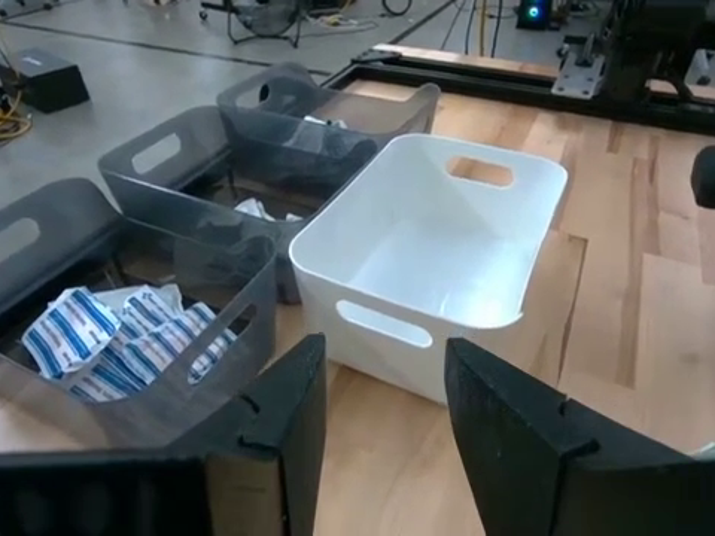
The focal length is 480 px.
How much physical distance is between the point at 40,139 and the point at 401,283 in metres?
2.859

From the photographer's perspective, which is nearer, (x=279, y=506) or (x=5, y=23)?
(x=279, y=506)

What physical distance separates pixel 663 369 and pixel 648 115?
0.411 meters

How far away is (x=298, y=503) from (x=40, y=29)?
5.314 meters

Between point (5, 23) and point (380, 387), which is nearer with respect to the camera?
point (380, 387)

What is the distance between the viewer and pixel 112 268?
0.388 metres

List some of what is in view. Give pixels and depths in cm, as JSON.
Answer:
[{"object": "white rectangular tray", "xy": [440, 261], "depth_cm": 40.1}]

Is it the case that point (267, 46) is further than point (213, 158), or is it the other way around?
point (267, 46)

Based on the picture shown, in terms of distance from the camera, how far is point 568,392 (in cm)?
30.5

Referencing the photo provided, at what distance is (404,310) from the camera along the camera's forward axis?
0.823ft

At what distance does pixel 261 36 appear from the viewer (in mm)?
3818

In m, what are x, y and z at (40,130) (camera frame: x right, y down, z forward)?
(-1.756, -0.764, 2.618)

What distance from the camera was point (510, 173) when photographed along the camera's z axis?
400mm

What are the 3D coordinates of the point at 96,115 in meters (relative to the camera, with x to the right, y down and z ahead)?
(-1.525, -0.889, 2.765)

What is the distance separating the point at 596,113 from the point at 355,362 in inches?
20.14

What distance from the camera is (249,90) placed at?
0.517m

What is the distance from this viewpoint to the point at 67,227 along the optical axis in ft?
1.167

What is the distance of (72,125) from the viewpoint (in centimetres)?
266.3
